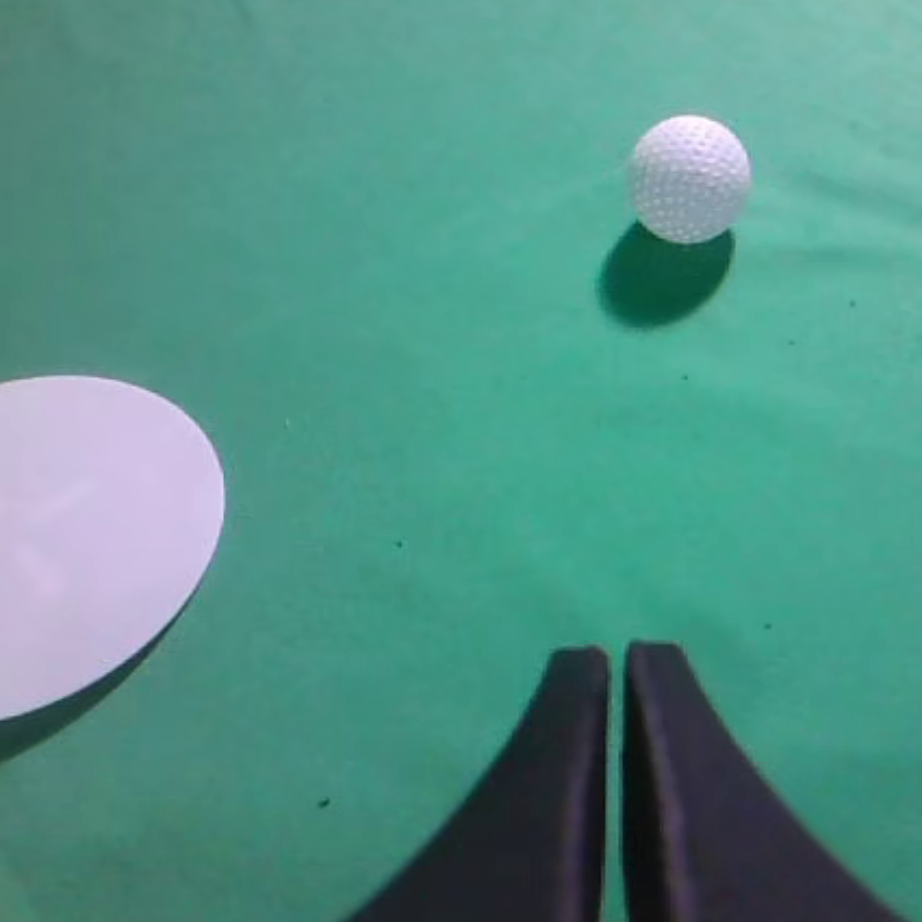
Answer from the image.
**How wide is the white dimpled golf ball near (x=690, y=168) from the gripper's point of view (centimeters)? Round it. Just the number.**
4

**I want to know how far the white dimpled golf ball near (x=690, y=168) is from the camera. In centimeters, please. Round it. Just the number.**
33

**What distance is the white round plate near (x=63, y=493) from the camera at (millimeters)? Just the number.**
318

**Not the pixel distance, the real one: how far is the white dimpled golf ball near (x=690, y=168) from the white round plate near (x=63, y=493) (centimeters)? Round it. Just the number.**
21

